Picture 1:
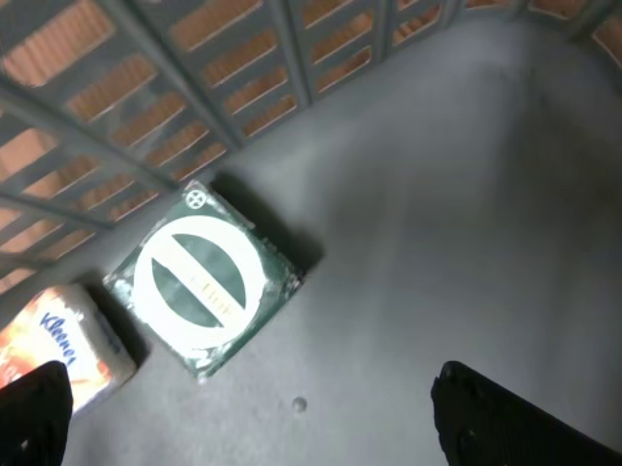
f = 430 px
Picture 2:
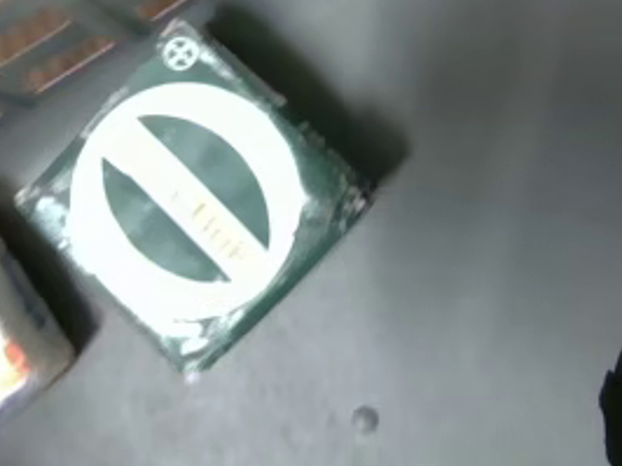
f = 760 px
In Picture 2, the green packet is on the left.
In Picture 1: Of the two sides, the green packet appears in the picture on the left.
